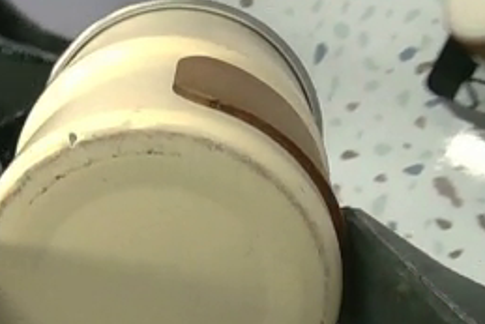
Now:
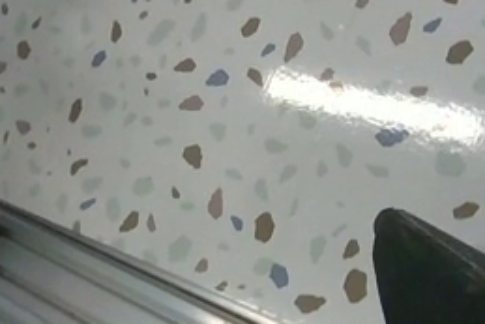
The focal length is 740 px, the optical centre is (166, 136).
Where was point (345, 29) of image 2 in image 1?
out of view
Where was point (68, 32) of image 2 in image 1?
hidden
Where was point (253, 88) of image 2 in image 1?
out of view
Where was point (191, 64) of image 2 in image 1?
out of view
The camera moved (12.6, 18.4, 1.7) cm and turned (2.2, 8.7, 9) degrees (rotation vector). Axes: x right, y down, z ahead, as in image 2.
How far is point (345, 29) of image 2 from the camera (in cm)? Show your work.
In image 1: out of view, so can't triangulate
Depth by eye ≈ 46.6 cm
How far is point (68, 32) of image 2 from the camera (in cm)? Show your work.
In image 1: hidden, so can't triangulate
Depth by eye ≈ 62.7 cm
